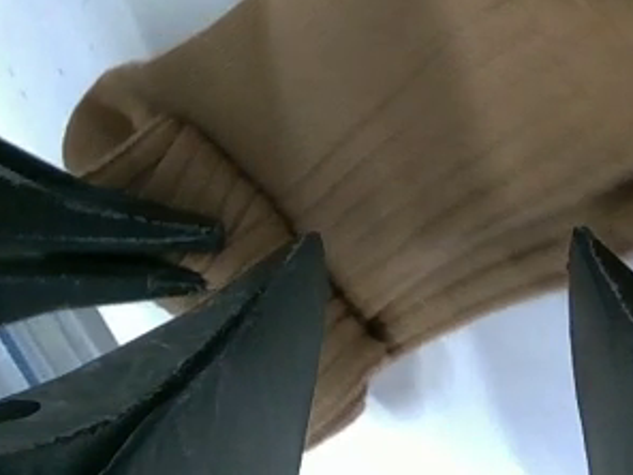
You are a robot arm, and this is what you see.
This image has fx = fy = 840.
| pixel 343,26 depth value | 0.16 m |
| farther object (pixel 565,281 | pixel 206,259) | pixel 206,259 |
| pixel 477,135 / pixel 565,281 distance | 0.03 m |
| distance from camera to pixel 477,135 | 0.15 m |
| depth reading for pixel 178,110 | 0.21 m |
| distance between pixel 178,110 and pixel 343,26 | 0.06 m |
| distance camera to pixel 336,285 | 0.20 m |
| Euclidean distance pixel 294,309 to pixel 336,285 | 0.07 m |
